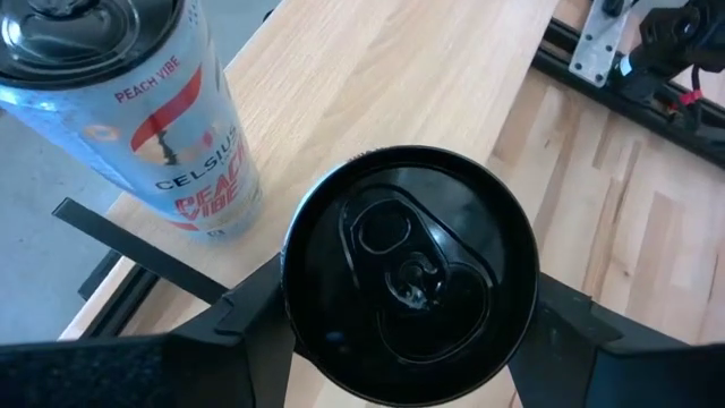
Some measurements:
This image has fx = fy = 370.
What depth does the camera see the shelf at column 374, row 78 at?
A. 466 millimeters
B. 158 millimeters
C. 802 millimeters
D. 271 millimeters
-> D
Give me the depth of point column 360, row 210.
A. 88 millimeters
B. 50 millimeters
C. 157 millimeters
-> A
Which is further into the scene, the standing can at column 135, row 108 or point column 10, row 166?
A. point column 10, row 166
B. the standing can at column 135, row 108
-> A
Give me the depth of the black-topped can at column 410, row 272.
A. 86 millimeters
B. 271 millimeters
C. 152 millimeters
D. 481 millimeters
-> A
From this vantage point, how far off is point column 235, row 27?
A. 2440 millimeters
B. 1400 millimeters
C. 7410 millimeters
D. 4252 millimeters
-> B
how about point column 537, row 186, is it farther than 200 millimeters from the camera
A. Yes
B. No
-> A
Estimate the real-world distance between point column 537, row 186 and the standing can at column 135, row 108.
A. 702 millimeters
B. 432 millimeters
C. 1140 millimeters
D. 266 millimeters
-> B
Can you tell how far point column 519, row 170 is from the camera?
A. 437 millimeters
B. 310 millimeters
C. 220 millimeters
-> A
